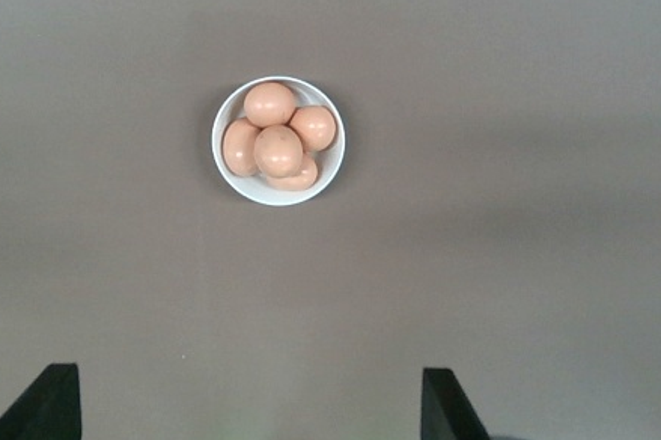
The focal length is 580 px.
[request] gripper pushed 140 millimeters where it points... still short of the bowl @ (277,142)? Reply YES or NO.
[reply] YES
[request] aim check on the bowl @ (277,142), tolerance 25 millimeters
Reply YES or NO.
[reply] NO
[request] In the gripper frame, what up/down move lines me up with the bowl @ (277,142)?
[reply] 42 millimeters up
